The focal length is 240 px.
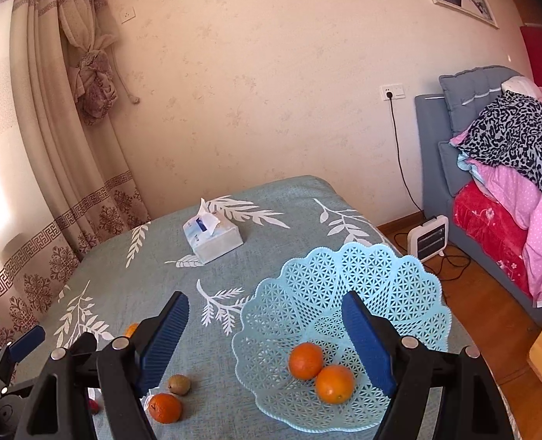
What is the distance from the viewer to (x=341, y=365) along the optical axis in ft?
0.607

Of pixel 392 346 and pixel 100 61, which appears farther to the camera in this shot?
pixel 100 61

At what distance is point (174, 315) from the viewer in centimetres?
9.2

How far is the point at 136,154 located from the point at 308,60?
1028mm

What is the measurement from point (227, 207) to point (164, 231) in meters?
0.178

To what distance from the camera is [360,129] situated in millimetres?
1204

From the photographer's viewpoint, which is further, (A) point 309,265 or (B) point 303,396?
(A) point 309,265

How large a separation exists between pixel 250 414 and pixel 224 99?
1206 millimetres

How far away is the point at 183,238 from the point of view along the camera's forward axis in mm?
551

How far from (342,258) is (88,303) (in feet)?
1.747

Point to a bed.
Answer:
(499,180)

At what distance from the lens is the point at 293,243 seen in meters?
0.418

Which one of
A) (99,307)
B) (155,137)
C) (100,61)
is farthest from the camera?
(155,137)

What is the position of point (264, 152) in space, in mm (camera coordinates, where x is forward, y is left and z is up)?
(1197, 29, 349)

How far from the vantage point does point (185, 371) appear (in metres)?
0.241

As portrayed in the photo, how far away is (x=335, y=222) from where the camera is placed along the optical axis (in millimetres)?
436

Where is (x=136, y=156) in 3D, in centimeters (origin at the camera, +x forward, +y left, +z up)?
(109.8, 71.1, 35.0)

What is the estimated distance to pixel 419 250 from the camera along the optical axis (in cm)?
108.9

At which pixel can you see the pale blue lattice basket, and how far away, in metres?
(389,277), 0.247 metres
